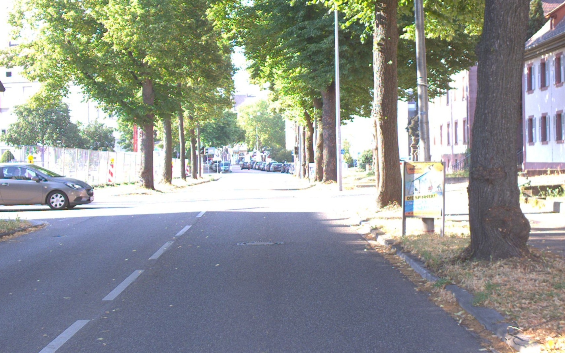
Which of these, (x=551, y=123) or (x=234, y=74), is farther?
(x=234, y=74)

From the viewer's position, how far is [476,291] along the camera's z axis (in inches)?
445

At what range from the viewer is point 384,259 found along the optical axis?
1584 centimetres

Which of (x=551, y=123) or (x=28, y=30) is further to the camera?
(x=551, y=123)

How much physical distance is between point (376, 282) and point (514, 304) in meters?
3.26

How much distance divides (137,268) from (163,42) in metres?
31.7

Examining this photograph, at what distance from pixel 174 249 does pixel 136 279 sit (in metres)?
4.16

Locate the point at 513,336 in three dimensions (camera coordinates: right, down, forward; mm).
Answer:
(1794, 1235, 8893)

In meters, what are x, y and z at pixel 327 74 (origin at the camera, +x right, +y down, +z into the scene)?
(1.91, -4.30, 48.41)

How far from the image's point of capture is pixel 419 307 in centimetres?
1117

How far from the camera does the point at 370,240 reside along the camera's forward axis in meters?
19.3

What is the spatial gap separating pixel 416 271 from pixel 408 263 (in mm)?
834

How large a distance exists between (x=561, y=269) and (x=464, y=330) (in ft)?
9.70

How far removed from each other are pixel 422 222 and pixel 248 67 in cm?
5897

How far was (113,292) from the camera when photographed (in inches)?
498

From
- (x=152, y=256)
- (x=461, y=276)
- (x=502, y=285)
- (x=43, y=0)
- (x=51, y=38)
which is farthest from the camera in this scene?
(x=51, y=38)

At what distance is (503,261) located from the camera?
12.6 meters

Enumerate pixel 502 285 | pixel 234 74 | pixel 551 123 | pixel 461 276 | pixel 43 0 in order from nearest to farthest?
pixel 502 285, pixel 461 276, pixel 43 0, pixel 551 123, pixel 234 74

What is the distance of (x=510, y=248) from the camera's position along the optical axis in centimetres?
1256

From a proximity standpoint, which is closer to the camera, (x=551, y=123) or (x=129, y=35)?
(x=129, y=35)

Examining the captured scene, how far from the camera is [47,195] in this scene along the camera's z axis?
3452cm

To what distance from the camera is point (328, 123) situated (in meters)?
59.2

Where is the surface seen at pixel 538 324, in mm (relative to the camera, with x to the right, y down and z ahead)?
(2059, 1180, 9214)
